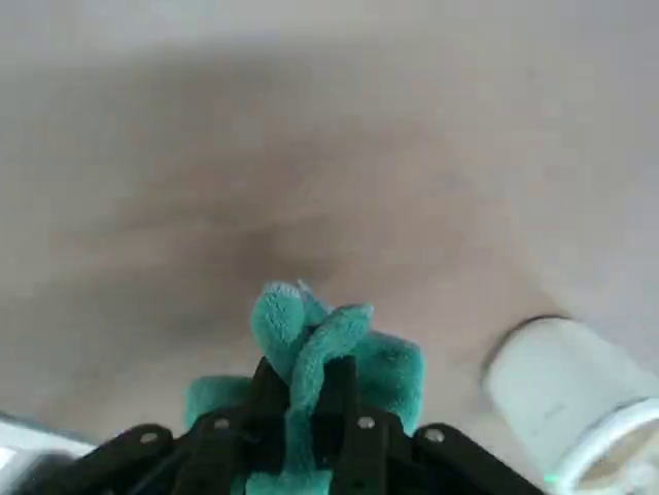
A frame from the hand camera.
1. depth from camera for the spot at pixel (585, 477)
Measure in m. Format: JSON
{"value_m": 0.336}
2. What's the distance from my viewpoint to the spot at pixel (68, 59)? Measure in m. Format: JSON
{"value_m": 0.213}
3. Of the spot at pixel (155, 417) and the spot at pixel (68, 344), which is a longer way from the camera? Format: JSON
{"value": "spot at pixel (155, 417)"}
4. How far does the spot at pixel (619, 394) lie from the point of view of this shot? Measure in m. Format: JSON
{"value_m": 0.340}
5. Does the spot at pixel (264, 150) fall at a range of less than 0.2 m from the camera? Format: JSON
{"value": false}
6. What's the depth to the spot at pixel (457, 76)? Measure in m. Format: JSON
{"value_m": 0.279}
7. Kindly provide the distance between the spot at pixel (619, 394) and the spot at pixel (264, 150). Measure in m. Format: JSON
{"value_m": 0.357}
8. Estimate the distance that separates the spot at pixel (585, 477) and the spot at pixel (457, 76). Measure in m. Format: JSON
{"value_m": 0.345}
